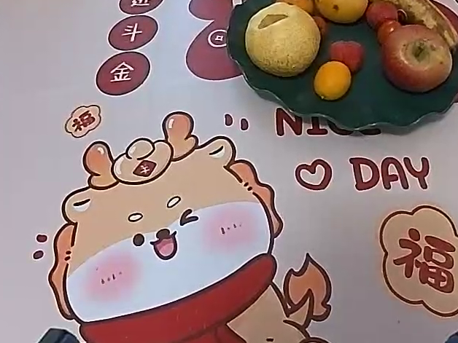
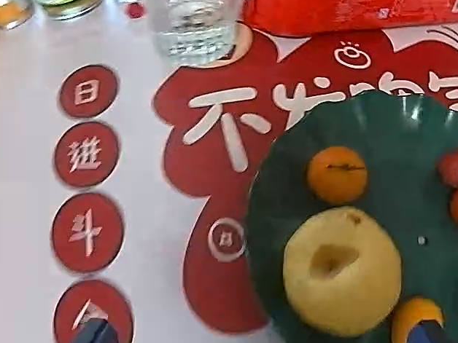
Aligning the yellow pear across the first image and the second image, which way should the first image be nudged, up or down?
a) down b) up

a

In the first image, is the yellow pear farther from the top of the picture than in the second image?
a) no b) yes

a

